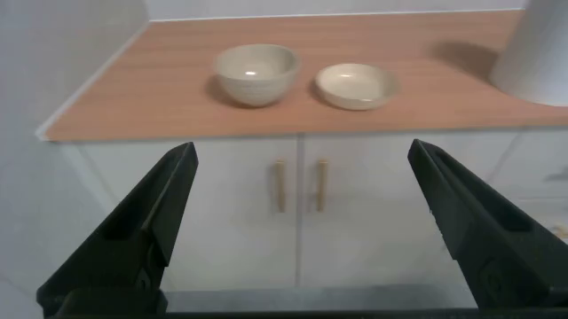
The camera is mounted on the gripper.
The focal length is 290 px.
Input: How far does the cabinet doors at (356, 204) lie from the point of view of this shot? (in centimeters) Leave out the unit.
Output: 61.9
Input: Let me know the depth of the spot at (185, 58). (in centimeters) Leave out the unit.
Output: 64.1
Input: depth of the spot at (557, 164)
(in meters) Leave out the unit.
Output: 0.568
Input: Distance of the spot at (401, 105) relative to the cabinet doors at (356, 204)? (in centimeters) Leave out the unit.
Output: 23.4
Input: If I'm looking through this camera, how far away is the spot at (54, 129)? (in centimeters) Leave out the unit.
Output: 42.8
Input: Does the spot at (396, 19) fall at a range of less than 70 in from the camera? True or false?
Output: true
